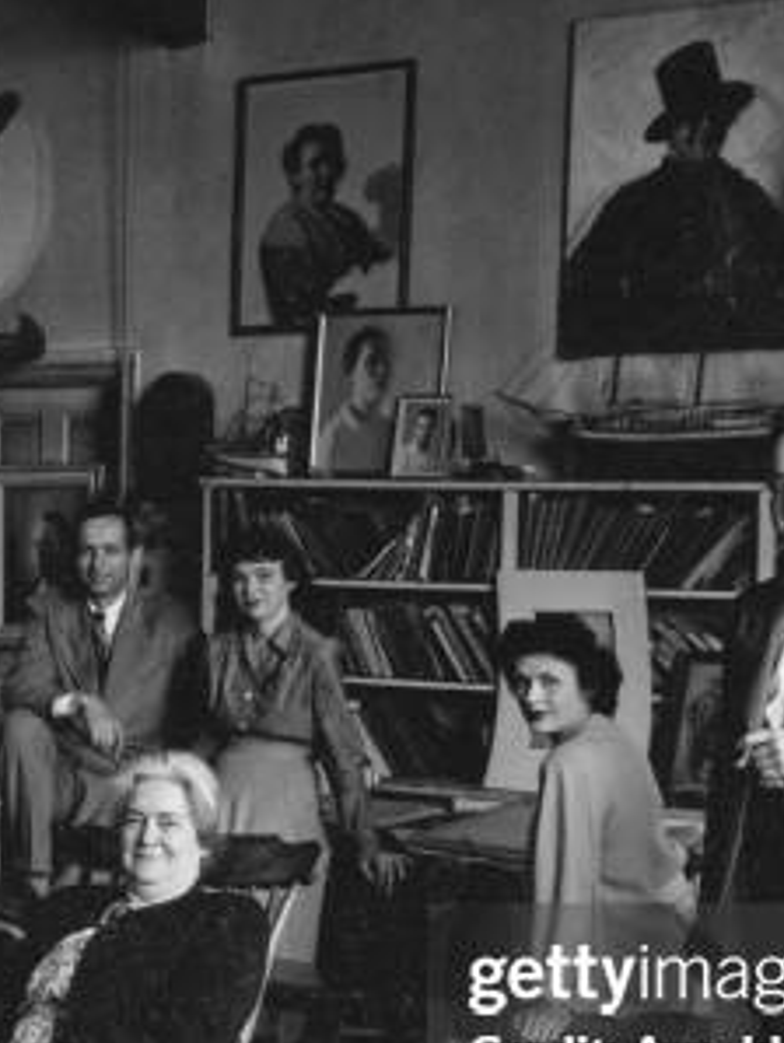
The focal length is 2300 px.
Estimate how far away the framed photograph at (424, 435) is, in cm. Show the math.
Opposite edges: (421, 395), (421, 477)
Actual size ≈ 26.5 cm
Size in pixels = 477 - 395 = 82 px
Depth = focal length · actual size / size in pixels = 2300 · 26.5 / 82 = 743.3 cm
